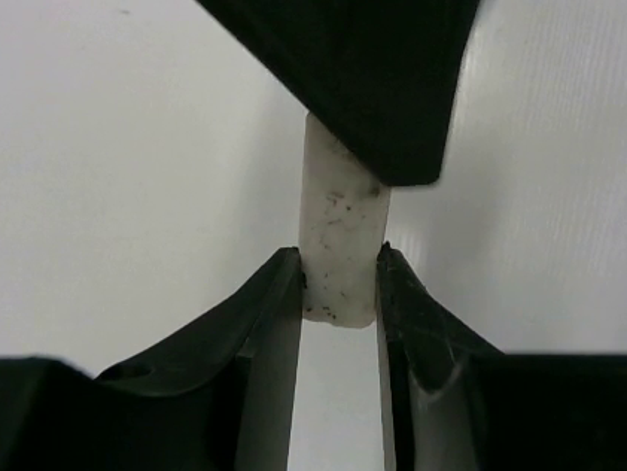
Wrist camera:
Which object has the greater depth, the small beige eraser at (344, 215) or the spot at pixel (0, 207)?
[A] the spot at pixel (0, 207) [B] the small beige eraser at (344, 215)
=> [A] the spot at pixel (0, 207)
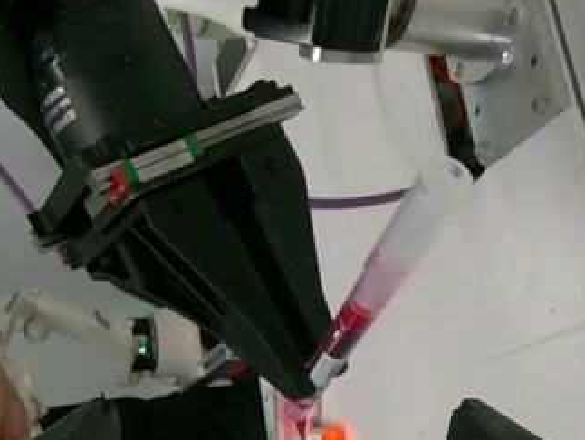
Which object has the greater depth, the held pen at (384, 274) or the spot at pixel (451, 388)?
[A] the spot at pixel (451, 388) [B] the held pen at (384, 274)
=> [A] the spot at pixel (451, 388)
